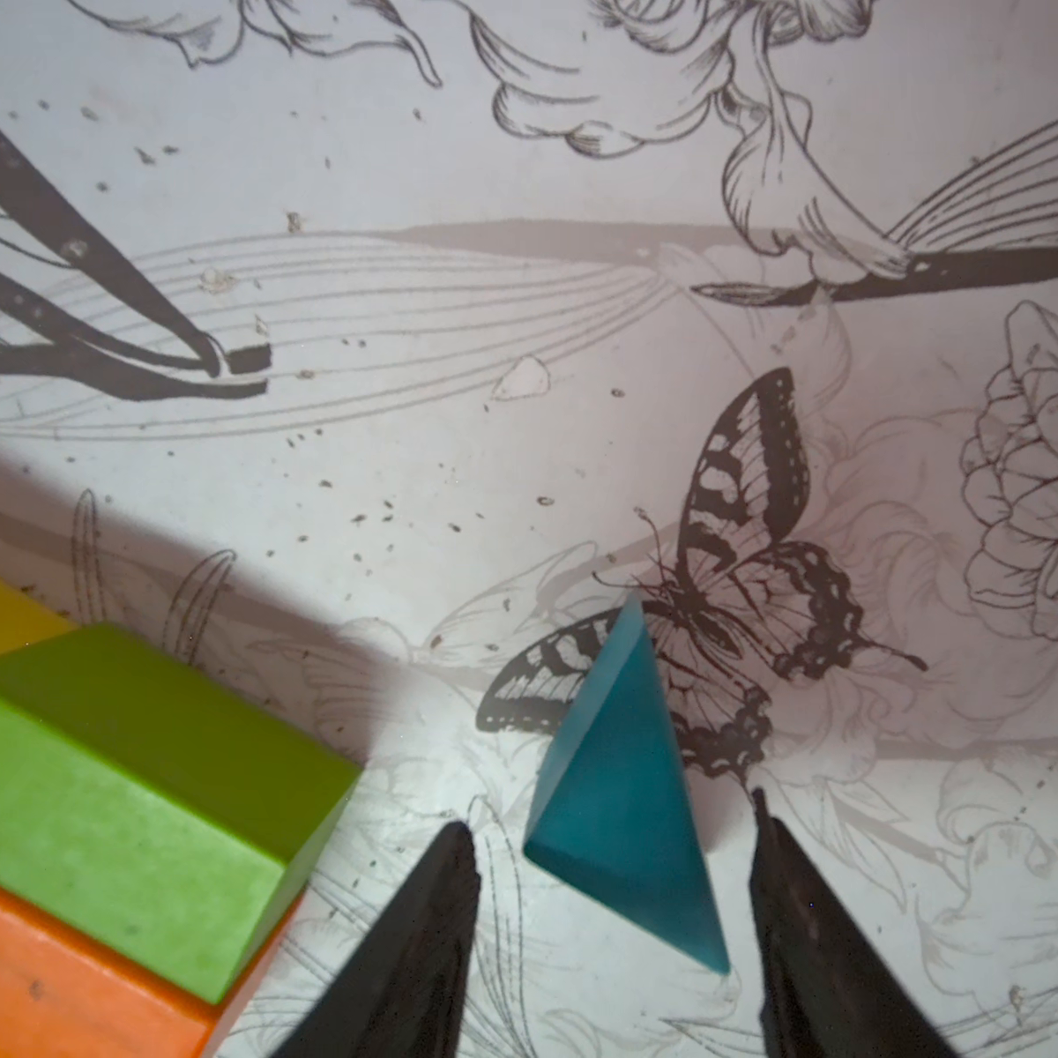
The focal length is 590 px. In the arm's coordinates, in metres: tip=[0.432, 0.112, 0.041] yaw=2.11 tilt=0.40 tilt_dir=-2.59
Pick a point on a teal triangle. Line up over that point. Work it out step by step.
Teal triangle: pixel (610, 835)
Where the gripper would land: (615, 856)
Offset right in the picture ≈ 0.000 m
Offset up in the picture ≈ 0.004 m
Picture right, in the arm's axes = (cos(yaw), sin(yaw)) = (cos(2.11), sin(2.11)) = (-0.513, 0.858)
Picture up, in the arm's axes = (-sin(yaw), cos(yaw)) = (-0.858, -0.513)
Move = offset right · picture right + offset up · picture up = 0.000 · (-0.513, 0.858) + 0.004 · (-0.858, -0.513) = (-0.003, -0.002) m
Goal = tip + move = (0.432, 0.112) + (-0.003, -0.002) = (0.429, 0.110) m
Length of the move = √((-0.003)² + (-0.002)²) = 0.004 m
Lined up already (within 0.02 m)? 0.004 < 0.02, so yes
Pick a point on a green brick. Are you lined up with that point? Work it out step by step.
Green brick: pixel (105, 784)
Where the gripper would land: (615, 856)
Offset right in the picture ≈ -0.083 m
Offset up in the picture ≈ 0.009 m
Picture right, in the arm's axes = (cos(yaw), sin(yaw)) = (cos(2.11), sin(2.11)) = (-0.513, 0.858)
Picture up, in the arm's axes = (-sin(yaw), cos(yaw)) = (-0.858, -0.513)
Move = offset right · picture right + offset up · picture up = -0.083 · (-0.513, 0.858) + 0.009 · (-0.858, -0.513) = (0.035, -0.076) m
Goal = tip + move = (0.432, 0.112) + (0.035, -0.076) = (0.467, 0.036) m
Length of the move = √(0.035² + (-0.076)²) = 0.084 m
Lined up (within 0.02 m)? 0.084 ≥ 0.02, so no
